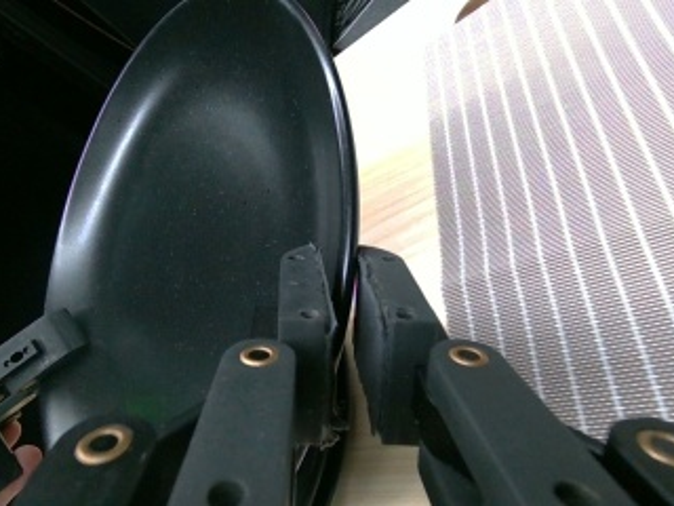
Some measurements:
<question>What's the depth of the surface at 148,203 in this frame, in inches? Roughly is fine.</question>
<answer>9</answer>
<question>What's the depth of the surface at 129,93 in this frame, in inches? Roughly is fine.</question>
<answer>9</answer>
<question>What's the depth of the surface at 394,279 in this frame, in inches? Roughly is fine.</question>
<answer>4</answer>
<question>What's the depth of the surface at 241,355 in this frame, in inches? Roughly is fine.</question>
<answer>3</answer>
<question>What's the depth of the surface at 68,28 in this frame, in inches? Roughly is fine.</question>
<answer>51</answer>
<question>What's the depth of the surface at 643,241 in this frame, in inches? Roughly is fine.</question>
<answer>8</answer>
